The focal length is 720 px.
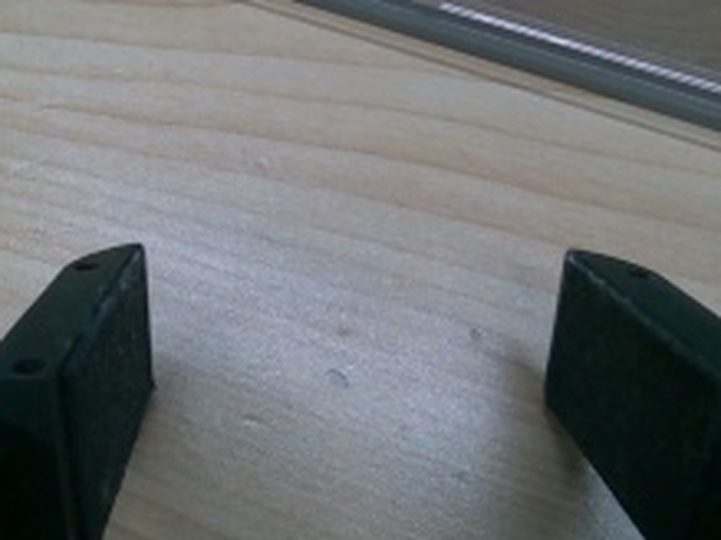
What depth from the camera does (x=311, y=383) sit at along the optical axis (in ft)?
0.347

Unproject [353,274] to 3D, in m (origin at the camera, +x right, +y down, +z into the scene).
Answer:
(-0.001, 0.001, 0.115)

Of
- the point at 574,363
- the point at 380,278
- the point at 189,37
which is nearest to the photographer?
the point at 574,363

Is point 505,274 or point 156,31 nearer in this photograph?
point 505,274

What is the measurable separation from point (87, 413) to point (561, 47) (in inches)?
4.49

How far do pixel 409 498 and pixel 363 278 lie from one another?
0.114ft

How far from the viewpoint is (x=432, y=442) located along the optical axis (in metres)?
0.103

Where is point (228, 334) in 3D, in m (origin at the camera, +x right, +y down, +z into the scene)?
(-0.020, 0.010, 0.108)

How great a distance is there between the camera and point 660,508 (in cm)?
7.5

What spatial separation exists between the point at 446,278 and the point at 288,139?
38 millimetres

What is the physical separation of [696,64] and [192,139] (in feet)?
0.315

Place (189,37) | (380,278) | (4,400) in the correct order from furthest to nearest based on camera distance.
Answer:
(189,37) → (380,278) → (4,400)

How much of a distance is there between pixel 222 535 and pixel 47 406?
4.2 cm

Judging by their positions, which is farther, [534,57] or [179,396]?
[534,57]

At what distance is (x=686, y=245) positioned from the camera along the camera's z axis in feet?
0.405

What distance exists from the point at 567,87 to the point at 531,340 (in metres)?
0.054

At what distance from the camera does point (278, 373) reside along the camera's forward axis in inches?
4.18

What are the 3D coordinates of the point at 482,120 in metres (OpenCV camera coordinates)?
(0.022, -0.027, 0.134)

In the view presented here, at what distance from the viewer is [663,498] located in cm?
7.4

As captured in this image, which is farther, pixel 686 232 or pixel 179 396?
pixel 686 232

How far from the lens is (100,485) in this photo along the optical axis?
2.77 inches

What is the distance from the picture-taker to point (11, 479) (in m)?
0.062

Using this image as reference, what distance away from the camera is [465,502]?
99 millimetres
